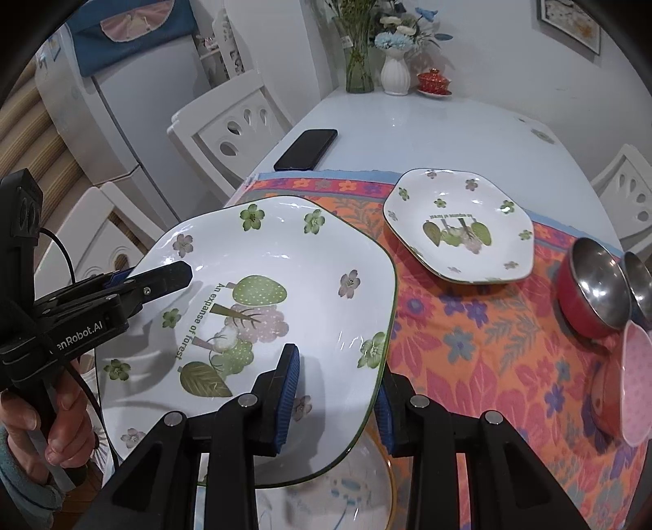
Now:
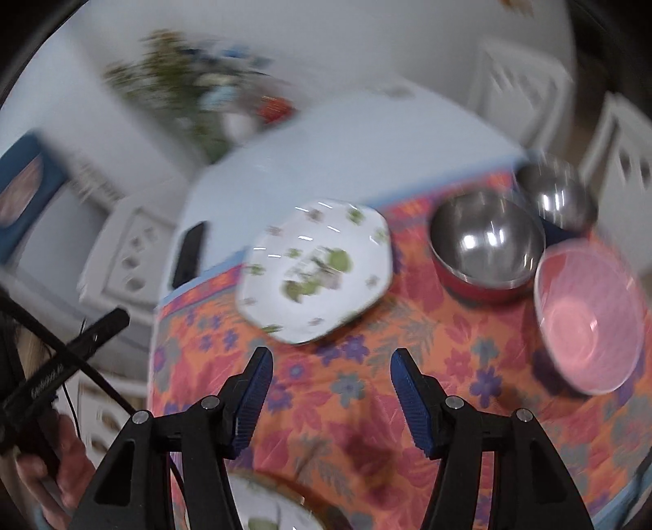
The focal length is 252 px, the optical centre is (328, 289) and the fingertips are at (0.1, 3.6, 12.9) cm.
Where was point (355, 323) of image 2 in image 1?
[482, 291]
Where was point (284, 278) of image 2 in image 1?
[428, 218]
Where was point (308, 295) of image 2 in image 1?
[446, 243]
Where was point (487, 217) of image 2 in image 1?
[602, 274]
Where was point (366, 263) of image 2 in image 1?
[504, 248]
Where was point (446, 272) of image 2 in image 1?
[572, 290]
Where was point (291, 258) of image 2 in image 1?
[435, 205]
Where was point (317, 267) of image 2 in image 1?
[461, 225]
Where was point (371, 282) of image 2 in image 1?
[510, 265]
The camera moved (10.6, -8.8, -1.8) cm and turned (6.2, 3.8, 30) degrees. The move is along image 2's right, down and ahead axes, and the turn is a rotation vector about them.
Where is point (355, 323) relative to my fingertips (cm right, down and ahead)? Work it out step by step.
Match in image 1: (482, 291)
Lens distortion: too large to triangulate
Depth by eye ≈ 26.2 cm
Right of the camera ≈ 2.8 cm
Down from the camera ≈ 3.7 cm
From the fingertips = (right, down, depth) − fingertips = (2.8, 3.7, 26.2) − (0.1, 3.6, 12.9) = (2.7, 0.1, 13.3) cm
Between the fingers? no
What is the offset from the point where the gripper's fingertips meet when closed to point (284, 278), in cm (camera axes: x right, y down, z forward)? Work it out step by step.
Match in image 1: (428, 218)
Lens distortion: small
Corrected for the turn = (428, 218) rotated by (-6.2, -3.8, -30) degrees = (368, 213)
Shift in x = 368 − 284 = 84 px
Pixels from centre = 368 − 328 = 40 px
Depth = (focal length × move right − pixels from centre × move ahead) ÷ shift = (252 × 10.6 − 40 × (-1.8)) ÷ 84 = (2671.2 − (-72)) ÷ 84 = 2743.2 ÷ 84 = 32.7 cm
Right of the camera = (x − centre x) × depth ÷ focal length = (284 − 328) × 32.7 ÷ 252 = -5.7 cm
Down from the camera = (y − centre y) × depth ÷ focal length = (278 − 289) × 32.7 ÷ 252 = -1.4 cm
From the fingertips = (right, down, depth) − fingertips = (-5.7, -1.4, 32.7) − (0.1, 3.6, 12.9) = (-5.8, -5.0, 19.8) cm
Between the fingers? no
